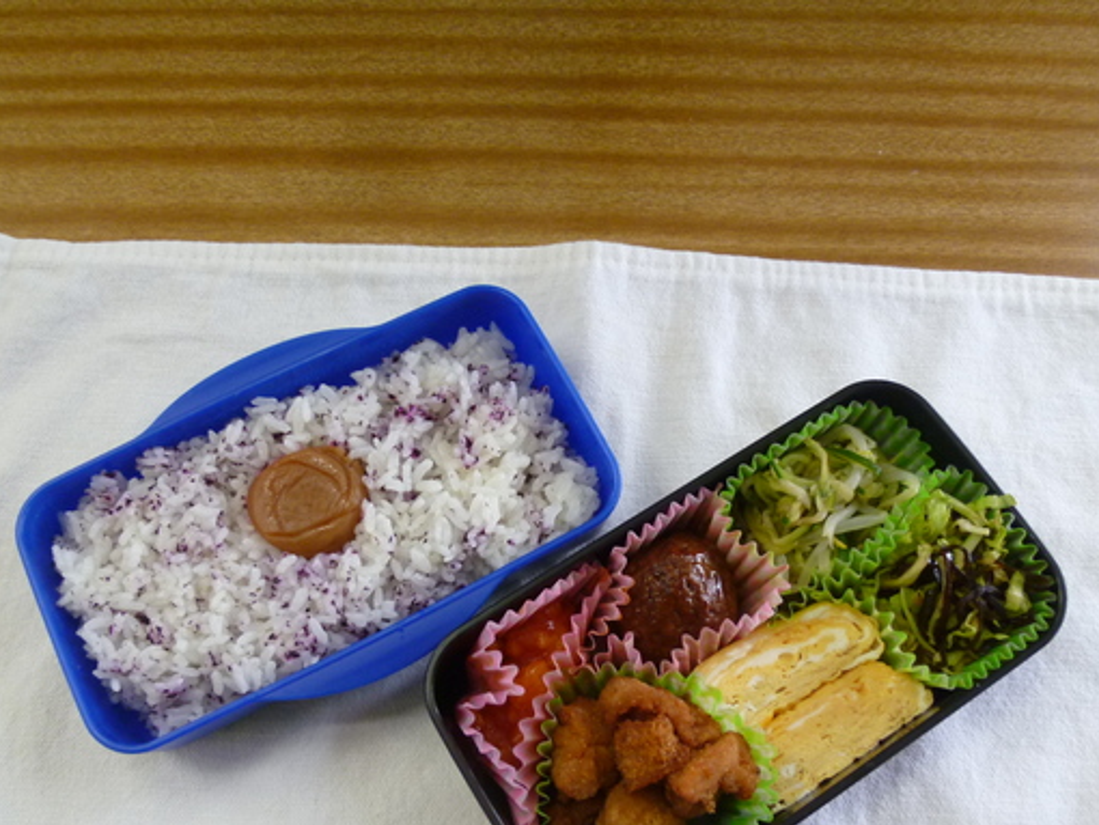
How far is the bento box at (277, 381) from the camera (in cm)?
32.7
